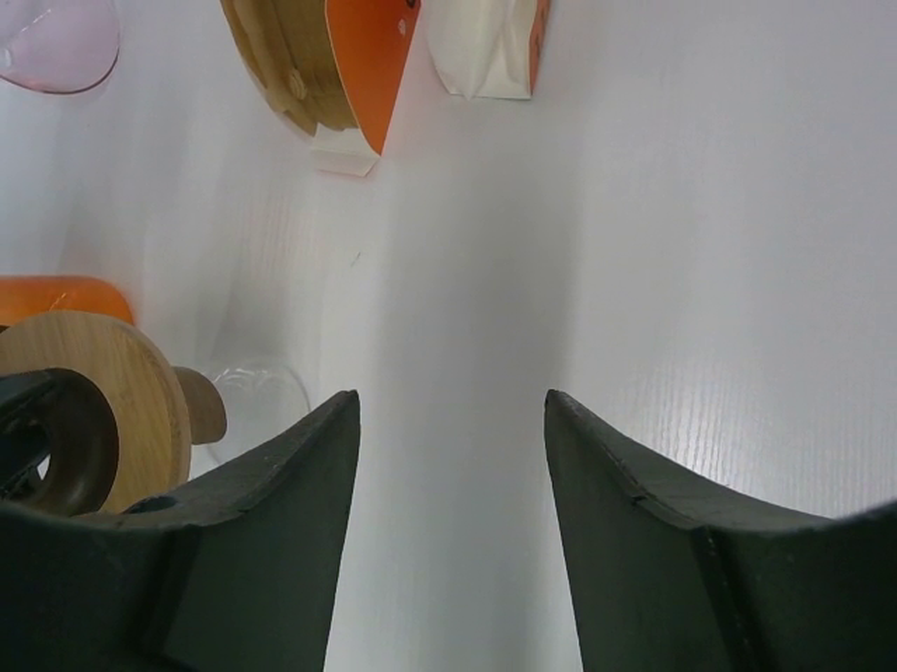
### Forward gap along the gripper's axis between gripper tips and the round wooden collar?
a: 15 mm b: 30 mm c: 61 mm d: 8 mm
c: 61 mm

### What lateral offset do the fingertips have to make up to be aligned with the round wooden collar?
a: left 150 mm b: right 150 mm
a: left 150 mm

